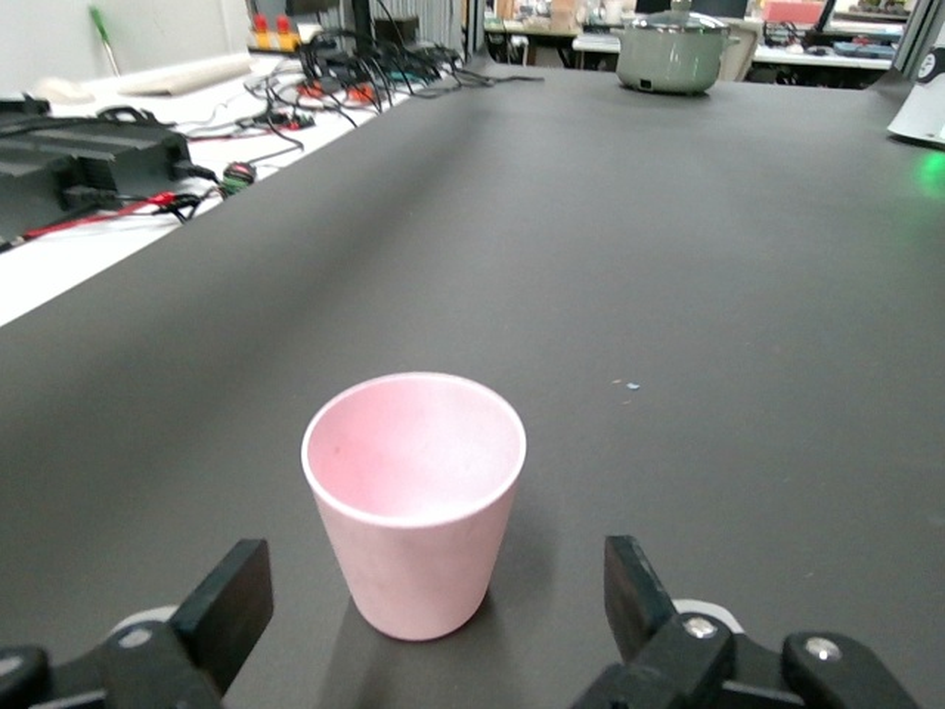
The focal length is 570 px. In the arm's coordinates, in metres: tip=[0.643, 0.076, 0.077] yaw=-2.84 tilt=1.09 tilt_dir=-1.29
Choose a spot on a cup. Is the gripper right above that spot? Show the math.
Cup: pixel (415, 454)
Where the gripper would land: (445, 702)
Error right in the picture: about -0.015 m
Error up in the picture: about 0.076 m
Picture right, in the arm's axes = (cos(yaw), sin(yaw)) = (cos(-2.84), sin(-2.84)) = (-0.955, -0.297)
Picture up, in the arm's axes = (-sin(yaw), cos(yaw)) = (0.297, -0.955)
Move = error right * picture right + error up * picture up = -0.015 * (-0.955, -0.297) + 0.076 * (0.297, -0.955) = (0.037, -0.068) m
Goal = tip + move = (0.643, 0.076) + (0.037, -0.068) = (0.680, 0.008) m
Length of the move = sqrt(0.037^2 + (-0.068)^2) = 0.077 m
Lined up (within 0.02 m)? 0.077 >= 0.02, so no
